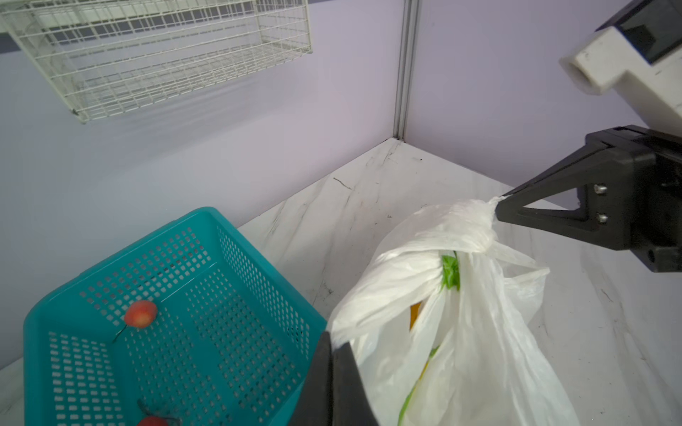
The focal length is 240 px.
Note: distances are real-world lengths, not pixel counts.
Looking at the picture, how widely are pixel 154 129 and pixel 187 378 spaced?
1.182 ft

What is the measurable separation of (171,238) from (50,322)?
16.5cm

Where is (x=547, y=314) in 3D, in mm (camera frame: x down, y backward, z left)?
(151, -368, -327)

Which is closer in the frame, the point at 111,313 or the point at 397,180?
the point at 111,313

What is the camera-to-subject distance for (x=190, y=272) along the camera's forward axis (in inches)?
17.63

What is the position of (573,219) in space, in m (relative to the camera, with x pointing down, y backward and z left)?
(0.007, -0.187, -0.187)

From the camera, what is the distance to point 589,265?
0.42m

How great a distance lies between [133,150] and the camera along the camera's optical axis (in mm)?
383

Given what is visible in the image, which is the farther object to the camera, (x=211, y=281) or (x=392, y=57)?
(x=392, y=57)

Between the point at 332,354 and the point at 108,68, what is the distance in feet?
1.41

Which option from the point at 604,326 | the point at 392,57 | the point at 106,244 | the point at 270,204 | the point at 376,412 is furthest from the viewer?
the point at 392,57

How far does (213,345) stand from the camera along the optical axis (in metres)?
0.37

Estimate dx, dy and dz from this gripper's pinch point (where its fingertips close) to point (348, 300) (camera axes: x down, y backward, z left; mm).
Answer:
(-17, -1, -6)

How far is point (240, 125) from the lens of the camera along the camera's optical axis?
0.48 metres

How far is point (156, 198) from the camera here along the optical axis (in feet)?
1.43

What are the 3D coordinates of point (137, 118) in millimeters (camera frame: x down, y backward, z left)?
(-132, -370, 304)

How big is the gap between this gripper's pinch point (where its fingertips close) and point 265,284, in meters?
0.28

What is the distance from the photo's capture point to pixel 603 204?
0.544 feet

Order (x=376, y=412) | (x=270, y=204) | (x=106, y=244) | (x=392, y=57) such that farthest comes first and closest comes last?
1. (x=392, y=57)
2. (x=270, y=204)
3. (x=106, y=244)
4. (x=376, y=412)

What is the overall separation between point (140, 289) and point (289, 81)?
1.490 ft

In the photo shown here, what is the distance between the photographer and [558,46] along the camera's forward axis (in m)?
0.46

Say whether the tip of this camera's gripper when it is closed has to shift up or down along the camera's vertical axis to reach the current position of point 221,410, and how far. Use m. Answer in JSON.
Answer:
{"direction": "down", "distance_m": 0.194}

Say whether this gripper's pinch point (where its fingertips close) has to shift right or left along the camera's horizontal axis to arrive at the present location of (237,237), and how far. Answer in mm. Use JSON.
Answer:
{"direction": "left", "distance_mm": 154}

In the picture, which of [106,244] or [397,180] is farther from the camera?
[397,180]

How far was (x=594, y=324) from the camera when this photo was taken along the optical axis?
0.35 metres

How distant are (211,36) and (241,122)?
0.14 meters

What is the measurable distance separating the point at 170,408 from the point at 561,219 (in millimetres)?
478
